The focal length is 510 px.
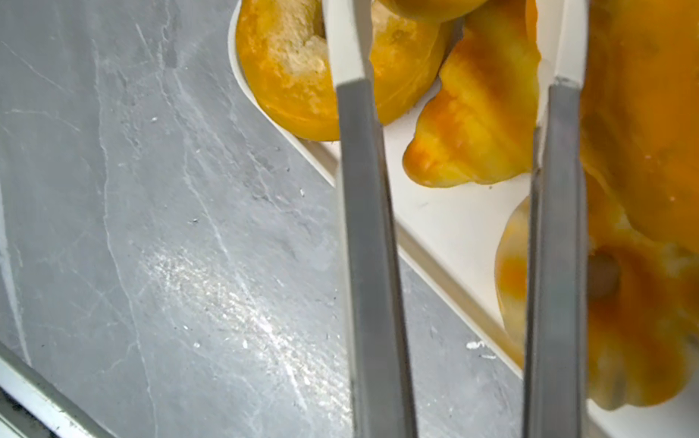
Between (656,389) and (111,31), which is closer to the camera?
(656,389)

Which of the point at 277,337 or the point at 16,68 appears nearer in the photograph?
the point at 277,337

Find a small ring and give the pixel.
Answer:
(283, 40)

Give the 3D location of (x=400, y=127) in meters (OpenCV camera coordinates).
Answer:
(0.025, -0.040, 0.233)

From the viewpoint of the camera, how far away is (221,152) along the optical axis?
254 mm

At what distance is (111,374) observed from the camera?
0.858 feet

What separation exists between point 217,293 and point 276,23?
0.378 ft

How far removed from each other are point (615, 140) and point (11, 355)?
0.272 m

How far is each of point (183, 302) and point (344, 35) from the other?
0.610 feet

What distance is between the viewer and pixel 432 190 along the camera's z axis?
22.8cm

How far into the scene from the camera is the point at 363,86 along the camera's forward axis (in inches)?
3.58

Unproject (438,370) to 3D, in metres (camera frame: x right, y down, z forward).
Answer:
(0.041, 0.063, 0.227)

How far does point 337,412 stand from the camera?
23.7cm

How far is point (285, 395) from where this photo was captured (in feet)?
0.797

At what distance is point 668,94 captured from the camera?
125 mm

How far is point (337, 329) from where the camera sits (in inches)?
9.38

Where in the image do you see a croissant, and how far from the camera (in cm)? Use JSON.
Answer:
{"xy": [480, 112], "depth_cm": 18.9}

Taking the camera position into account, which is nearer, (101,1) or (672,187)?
(672,187)

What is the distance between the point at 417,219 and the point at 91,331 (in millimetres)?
154
